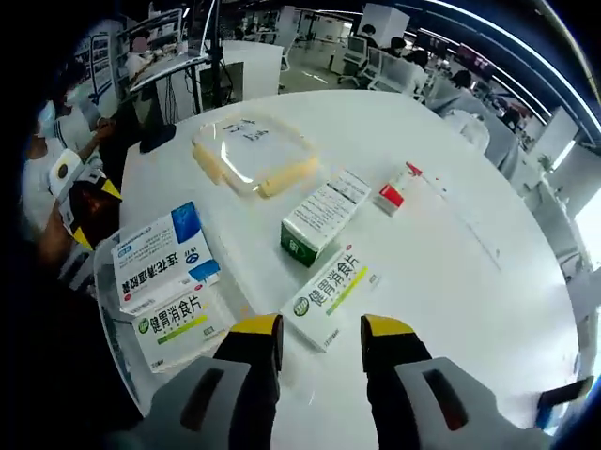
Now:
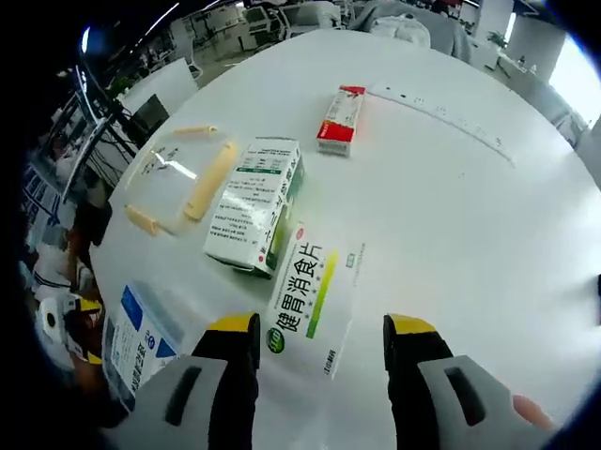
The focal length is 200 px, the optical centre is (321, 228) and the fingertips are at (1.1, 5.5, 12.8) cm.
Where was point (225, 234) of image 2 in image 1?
[306, 220]
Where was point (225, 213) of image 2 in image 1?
[310, 207]
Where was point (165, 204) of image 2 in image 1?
[240, 167]
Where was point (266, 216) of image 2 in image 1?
[338, 225]
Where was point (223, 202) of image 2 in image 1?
[310, 199]
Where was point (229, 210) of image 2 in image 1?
[314, 207]
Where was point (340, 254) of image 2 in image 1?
[368, 272]
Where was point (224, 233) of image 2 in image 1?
[305, 219]
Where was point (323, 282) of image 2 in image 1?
[352, 283]
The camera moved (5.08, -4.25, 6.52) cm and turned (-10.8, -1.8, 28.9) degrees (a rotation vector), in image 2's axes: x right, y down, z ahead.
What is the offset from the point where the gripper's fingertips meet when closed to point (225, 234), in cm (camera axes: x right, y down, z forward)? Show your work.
Match in image 1: (306, 220)
Lens distortion: too large to triangulate
Estimated depth ≈ 13.7 cm
Right of the camera ≈ -7.2 cm
Down from the camera ≈ 0.5 cm
From the fingertips = (right, down, depth) − fingertips = (-7.2, 0.5, 13.7) − (1.1, 5.5, 12.8) = (-8.3, -5.0, 0.9) cm
If I closed now, would that point be between the fingertips? no
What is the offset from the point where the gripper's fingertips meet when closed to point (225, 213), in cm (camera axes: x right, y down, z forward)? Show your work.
Match in image 1: (310, 207)
Lens distortion: too large to triangulate
Estimated depth ≈ 14.4 cm
Right of the camera ≈ -7.6 cm
Down from the camera ≈ -1.2 cm
From the fingertips = (right, down, depth) − fingertips = (-7.6, -1.2, 14.4) − (1.1, 5.5, 12.8) = (-8.7, -6.7, 1.6) cm
If I closed now, would that point be between the fingertips? no
